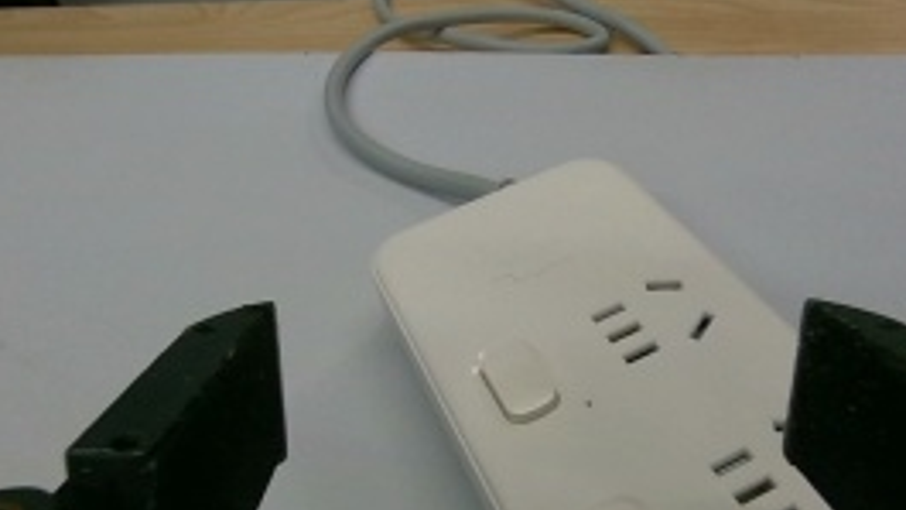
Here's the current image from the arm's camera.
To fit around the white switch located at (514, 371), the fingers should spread 12 mm.
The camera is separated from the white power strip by 152 mm.
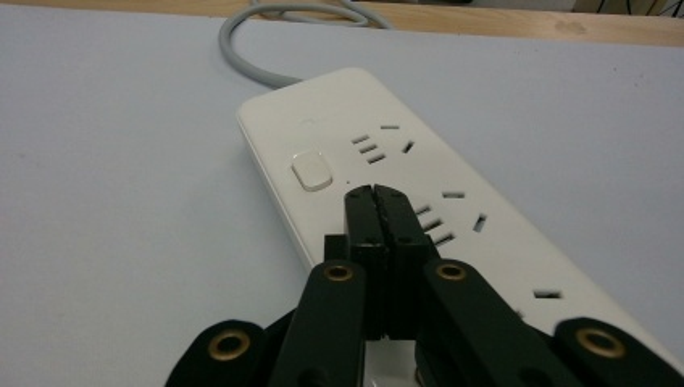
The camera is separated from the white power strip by 144 mm.
